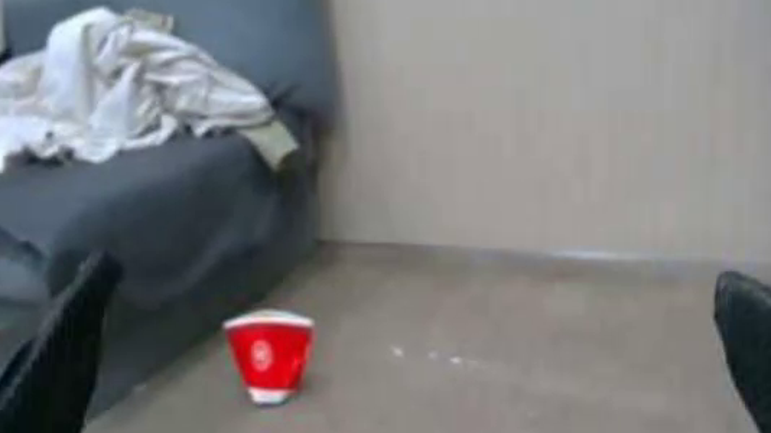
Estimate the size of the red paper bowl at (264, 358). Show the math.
Actual span ≈ 12.5 cm
Edges: (238, 366), (311, 344)
Span in the image = √((311 − 238)² + (366 − 344)²) = 76 px
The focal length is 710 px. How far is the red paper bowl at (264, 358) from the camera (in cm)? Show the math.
Depth = focal length × actual span ÷ span in the image = 710 × 12.5 ÷ 76 = 116.8 cm
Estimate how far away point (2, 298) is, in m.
1.138
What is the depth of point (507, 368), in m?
1.149
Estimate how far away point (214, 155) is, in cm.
134.8
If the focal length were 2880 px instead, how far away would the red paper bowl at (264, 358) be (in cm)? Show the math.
Depth = focal length × actual span ÷ span in the image = 2880 × 12.5 ÷ 76 = 473.7 cm
